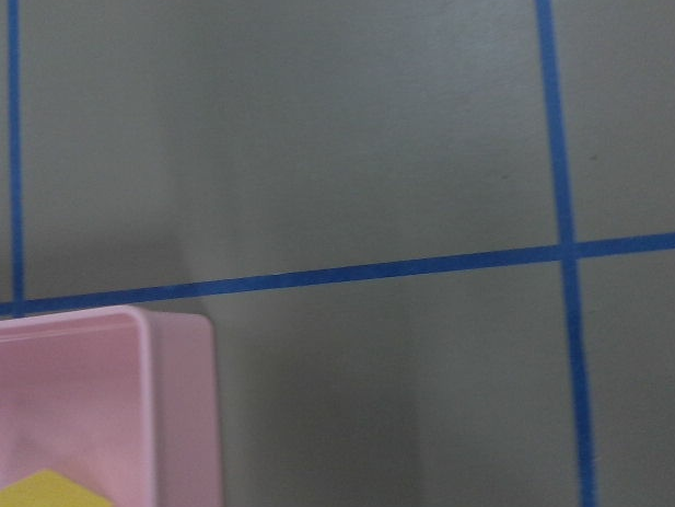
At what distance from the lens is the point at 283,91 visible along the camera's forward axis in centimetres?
36.2

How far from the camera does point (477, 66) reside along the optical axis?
34.1cm

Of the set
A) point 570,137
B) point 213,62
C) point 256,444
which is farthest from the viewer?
point 213,62

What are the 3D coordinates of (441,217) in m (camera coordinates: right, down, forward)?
(0.070, -0.024, 0.339)

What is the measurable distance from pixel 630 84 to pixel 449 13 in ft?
0.417

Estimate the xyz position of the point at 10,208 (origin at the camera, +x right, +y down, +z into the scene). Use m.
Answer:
(-0.257, -0.035, 0.393)

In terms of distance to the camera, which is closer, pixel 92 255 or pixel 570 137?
pixel 570 137

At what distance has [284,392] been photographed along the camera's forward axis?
349 millimetres

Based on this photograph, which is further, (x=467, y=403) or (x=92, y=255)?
(x=92, y=255)

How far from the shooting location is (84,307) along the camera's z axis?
14.87 inches

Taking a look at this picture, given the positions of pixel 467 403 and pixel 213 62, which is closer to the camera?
pixel 467 403

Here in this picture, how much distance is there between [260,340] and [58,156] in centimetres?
21.5

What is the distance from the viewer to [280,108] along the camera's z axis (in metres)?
0.362

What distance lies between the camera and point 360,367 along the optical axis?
0.342 meters

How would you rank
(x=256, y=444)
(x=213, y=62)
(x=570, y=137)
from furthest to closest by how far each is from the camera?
(x=213, y=62)
(x=256, y=444)
(x=570, y=137)

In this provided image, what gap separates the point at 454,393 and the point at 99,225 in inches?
11.21

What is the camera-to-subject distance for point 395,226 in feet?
1.129

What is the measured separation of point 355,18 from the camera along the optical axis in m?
0.357

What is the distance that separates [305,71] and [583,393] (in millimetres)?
284

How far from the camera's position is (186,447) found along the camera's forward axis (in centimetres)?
29.7

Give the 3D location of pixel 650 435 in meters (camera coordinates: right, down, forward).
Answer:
(0.192, 0.112, 0.311)

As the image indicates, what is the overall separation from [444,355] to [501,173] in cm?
12.6

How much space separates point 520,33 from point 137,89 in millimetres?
279
